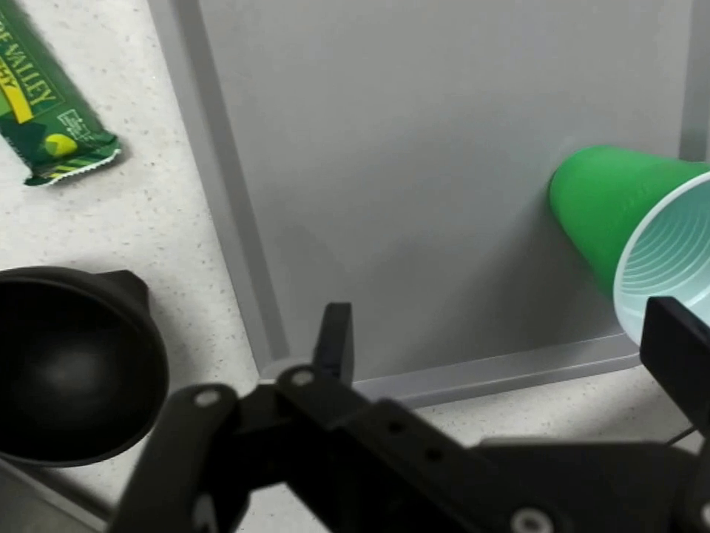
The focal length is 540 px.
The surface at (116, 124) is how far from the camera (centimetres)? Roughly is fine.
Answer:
31 centimetres or so.
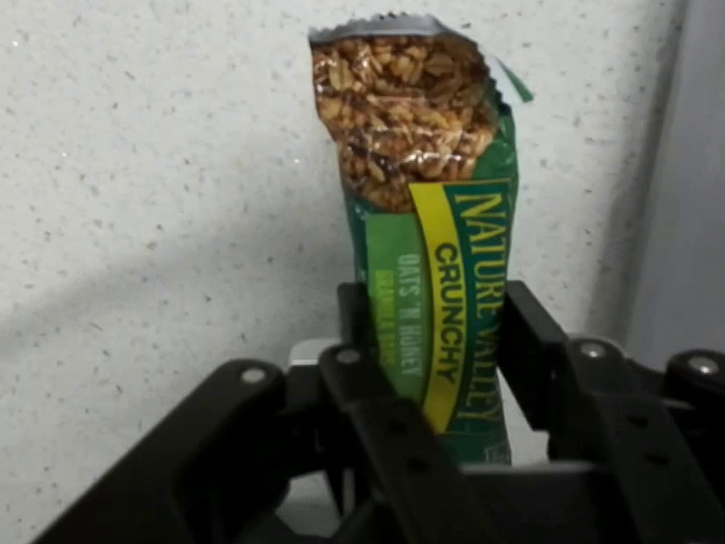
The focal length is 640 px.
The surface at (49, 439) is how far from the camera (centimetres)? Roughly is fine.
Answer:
23 centimetres or so.
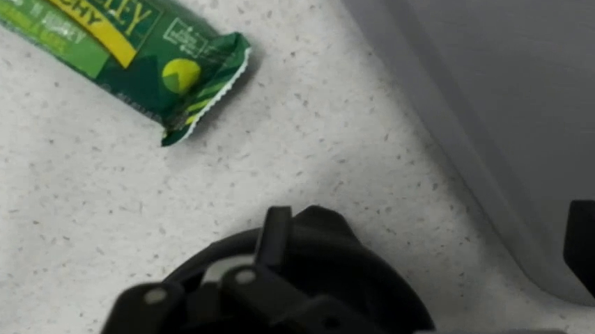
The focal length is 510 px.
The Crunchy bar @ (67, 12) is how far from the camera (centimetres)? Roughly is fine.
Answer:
18 centimetres or so.
